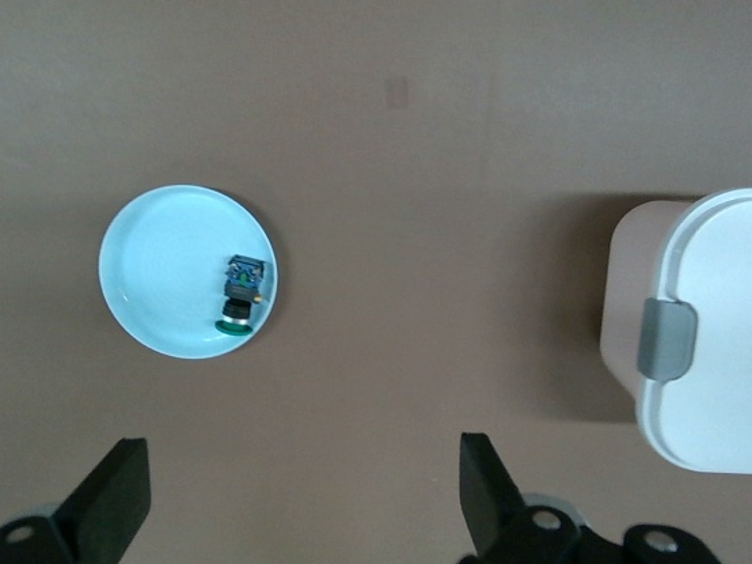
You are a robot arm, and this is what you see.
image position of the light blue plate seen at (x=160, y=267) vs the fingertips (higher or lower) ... Higher.
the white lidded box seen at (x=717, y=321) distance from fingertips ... 38.3 cm.
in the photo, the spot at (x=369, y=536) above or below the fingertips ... Below.
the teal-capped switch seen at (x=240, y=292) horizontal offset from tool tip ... 9.2 cm left.
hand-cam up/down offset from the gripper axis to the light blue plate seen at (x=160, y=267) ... 0.4 cm up.
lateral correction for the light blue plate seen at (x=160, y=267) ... Left.
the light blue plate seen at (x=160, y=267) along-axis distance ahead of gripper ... 39.5 cm.
